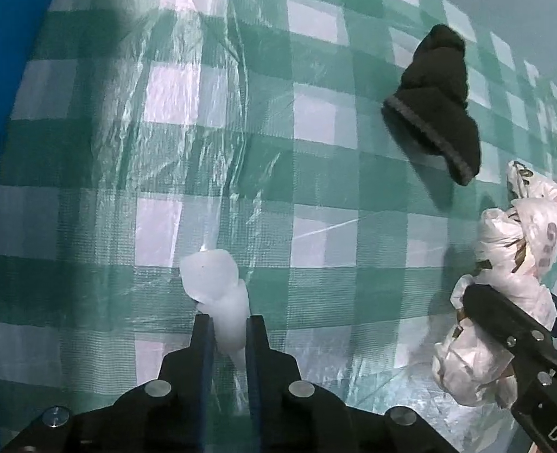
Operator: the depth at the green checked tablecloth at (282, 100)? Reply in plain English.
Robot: From where the picture was taken, the green checked tablecloth at (282, 100) is about 5.8in away.
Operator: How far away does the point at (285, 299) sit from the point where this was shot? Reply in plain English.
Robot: From the look of it, the point at (285, 299) is 5.8in from the camera.
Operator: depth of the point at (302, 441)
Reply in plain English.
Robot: In this image, the depth of the point at (302, 441) is roughly 2.6in.
